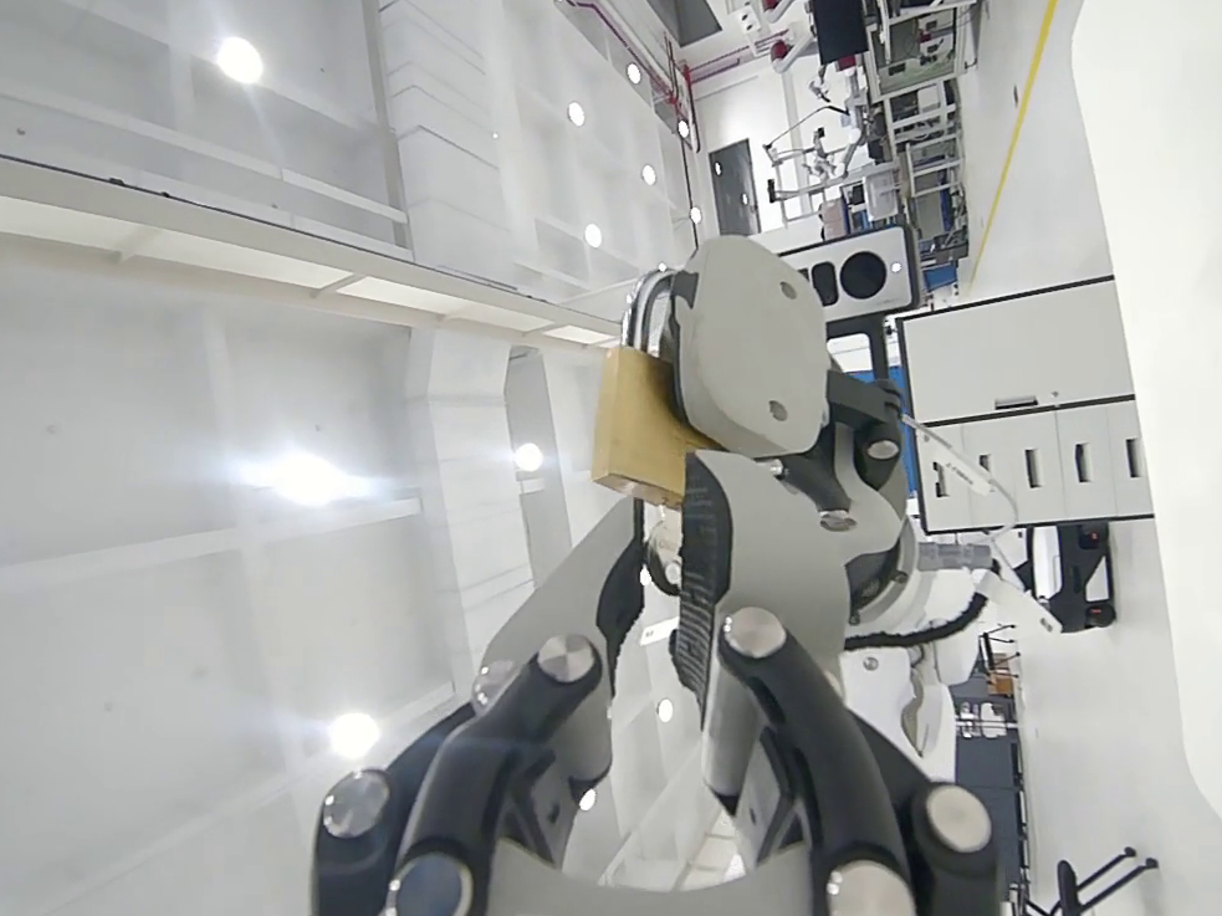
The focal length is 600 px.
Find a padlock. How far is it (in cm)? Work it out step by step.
Pixel: (637, 428)
Endpoints: (625, 492), (670, 372)
Span in pixels = sqrt((670 - 625)**2 + (492 - 372)**2) = 128 px
True span ~ 3.1 cm
Distance = focal length * true span / span in pixels = 600 * 3.1 / 128 = 14.5 cm
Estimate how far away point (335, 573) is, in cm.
343.6
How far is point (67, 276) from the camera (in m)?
2.478
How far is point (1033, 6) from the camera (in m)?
2.948
